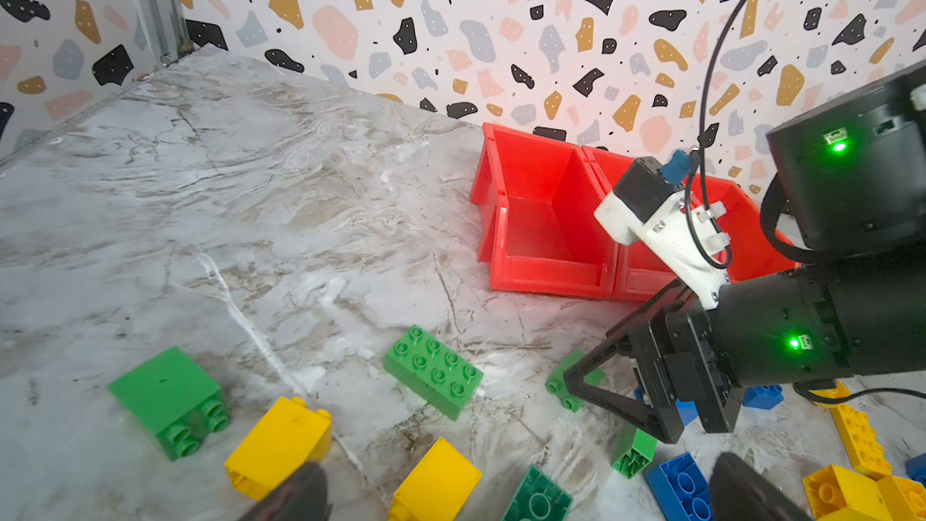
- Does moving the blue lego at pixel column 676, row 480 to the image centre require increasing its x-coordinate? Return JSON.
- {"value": "no"}
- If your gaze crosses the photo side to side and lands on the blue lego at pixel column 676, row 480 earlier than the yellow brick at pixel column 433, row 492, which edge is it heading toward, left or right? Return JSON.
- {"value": "left"}
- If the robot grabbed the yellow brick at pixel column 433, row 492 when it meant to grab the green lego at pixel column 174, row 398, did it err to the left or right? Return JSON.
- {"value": "right"}
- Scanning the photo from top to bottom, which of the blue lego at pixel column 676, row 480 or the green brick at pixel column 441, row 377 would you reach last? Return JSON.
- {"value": "the blue lego"}
